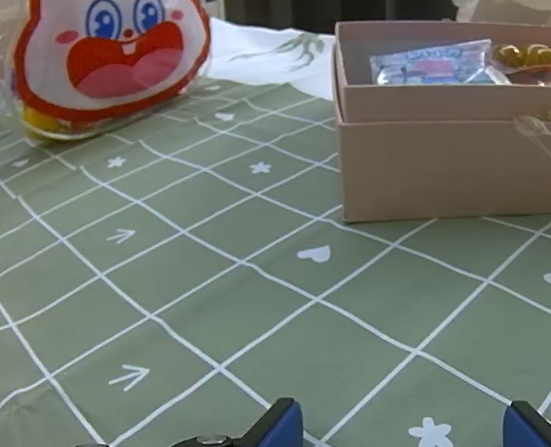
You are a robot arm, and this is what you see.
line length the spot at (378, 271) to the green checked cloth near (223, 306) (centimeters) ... 7
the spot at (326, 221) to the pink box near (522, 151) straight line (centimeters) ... 10
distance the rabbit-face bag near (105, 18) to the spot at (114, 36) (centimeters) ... 2
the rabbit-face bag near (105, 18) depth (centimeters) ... 41
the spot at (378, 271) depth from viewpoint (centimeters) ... 23
